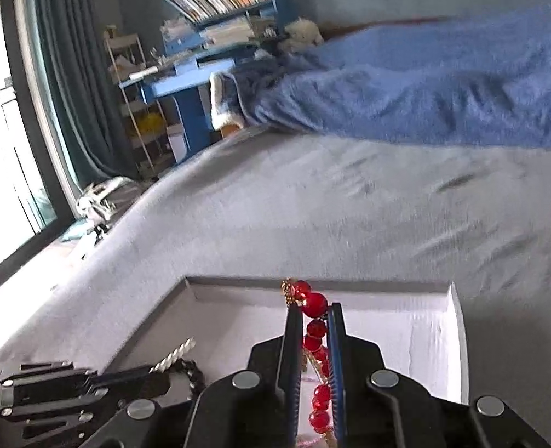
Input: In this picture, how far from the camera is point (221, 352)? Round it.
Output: 31 centimeters.
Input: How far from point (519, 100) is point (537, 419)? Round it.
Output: 78 centimeters.
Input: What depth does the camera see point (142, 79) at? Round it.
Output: 156 centimeters.
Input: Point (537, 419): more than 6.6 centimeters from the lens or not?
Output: Yes.
